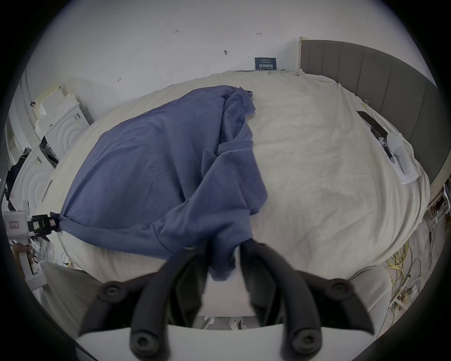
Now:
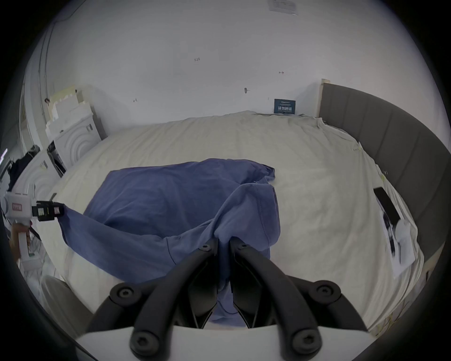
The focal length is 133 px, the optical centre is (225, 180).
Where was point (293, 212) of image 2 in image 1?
[273, 114]
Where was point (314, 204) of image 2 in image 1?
[294, 110]
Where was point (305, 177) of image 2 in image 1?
[283, 97]
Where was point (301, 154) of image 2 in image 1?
[279, 86]
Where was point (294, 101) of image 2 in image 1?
[274, 59]
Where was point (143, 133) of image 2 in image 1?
[130, 104]
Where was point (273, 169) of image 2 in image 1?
[251, 92]
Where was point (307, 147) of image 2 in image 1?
[286, 83]
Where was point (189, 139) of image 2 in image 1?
[174, 93]
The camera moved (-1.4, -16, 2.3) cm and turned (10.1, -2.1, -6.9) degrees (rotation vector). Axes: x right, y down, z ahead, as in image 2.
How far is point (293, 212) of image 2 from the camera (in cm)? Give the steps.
Match in image 1: (273, 114)
Lens distortion: too large to triangulate
Depth ~ 27.0 cm
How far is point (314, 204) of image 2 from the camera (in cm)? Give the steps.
Match in image 1: (294, 110)
Lens distortion: too large to triangulate
Depth ~ 27.5 cm
